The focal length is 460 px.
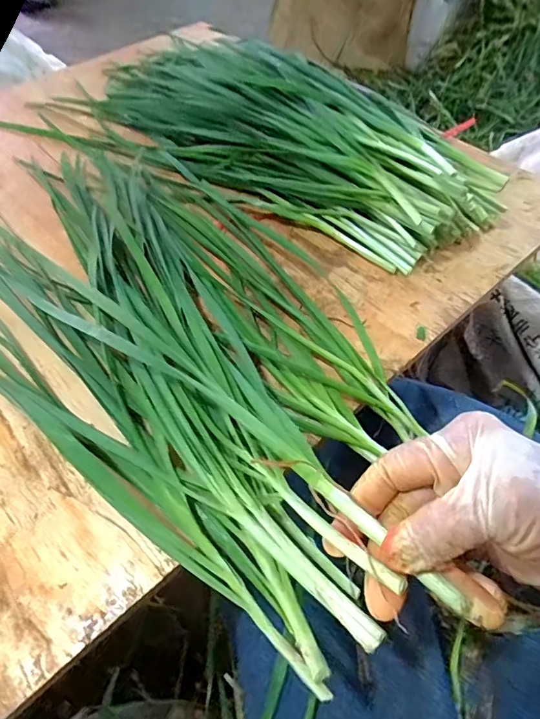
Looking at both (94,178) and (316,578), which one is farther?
(94,178)

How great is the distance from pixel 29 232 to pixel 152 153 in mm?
146

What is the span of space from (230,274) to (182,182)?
0.127m

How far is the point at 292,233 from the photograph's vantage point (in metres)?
0.412

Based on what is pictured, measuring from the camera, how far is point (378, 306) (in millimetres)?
363

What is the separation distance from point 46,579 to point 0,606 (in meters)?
0.024

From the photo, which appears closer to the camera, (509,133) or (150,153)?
(150,153)

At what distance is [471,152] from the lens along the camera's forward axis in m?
0.473

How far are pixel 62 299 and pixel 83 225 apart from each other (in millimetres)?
86

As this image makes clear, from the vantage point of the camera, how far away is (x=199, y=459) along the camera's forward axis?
25.2 cm

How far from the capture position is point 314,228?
408 mm

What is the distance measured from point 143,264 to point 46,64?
615 mm

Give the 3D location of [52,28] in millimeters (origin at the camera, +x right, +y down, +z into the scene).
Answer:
(-837, -1274, 1757)

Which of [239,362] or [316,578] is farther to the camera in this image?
[239,362]

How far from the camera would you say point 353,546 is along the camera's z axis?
0.666 feet

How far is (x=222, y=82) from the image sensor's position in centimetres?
47.3

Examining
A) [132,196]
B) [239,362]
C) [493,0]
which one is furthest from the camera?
[493,0]

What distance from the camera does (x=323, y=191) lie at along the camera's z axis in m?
0.403

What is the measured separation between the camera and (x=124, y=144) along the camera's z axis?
1.575 ft

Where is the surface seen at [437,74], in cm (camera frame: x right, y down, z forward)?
(49.0, -83.3, 133.3)

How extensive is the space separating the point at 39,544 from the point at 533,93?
4.881ft

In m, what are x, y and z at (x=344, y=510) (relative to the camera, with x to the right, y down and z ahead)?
(0.034, 0.070, 0.211)

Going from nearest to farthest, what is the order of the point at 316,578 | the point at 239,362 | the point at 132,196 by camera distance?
1. the point at 316,578
2. the point at 239,362
3. the point at 132,196
